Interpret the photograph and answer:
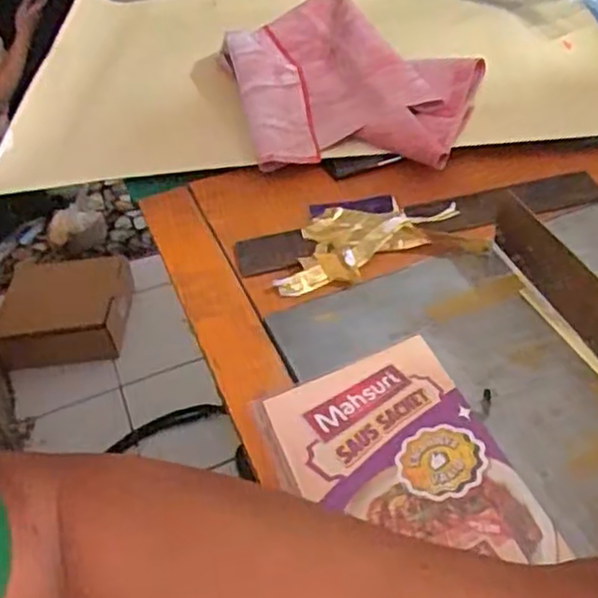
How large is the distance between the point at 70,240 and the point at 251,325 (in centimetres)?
179.0

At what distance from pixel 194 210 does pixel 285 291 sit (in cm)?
18.2

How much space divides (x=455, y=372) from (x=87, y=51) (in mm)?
890

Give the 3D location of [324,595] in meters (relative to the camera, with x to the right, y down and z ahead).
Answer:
(0.014, 0.145, 0.353)

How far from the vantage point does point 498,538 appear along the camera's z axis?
15.84 inches

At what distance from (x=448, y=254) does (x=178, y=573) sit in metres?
0.353

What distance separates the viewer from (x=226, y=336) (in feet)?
1.878

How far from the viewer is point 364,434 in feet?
1.549

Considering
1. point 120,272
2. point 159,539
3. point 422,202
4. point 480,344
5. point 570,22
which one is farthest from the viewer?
point 120,272

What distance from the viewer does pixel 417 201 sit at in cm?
68.2

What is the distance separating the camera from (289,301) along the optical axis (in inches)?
23.24

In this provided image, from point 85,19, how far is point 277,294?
731 mm

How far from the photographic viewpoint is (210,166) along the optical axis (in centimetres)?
75.0

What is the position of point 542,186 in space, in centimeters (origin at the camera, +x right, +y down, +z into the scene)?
(23.9, -11.1, 67.3)

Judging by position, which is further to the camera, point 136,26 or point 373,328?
point 136,26

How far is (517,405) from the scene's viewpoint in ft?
1.559

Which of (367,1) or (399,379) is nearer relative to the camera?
(399,379)

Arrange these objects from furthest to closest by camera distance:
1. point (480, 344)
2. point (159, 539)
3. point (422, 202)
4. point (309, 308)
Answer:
point (422, 202) → point (309, 308) → point (480, 344) → point (159, 539)

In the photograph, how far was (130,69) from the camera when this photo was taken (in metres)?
1.158

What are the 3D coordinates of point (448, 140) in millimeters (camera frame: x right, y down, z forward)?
(154, -162, 711)

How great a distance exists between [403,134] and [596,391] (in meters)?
0.351

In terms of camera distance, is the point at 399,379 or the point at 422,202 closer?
the point at 399,379

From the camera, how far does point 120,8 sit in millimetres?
1119
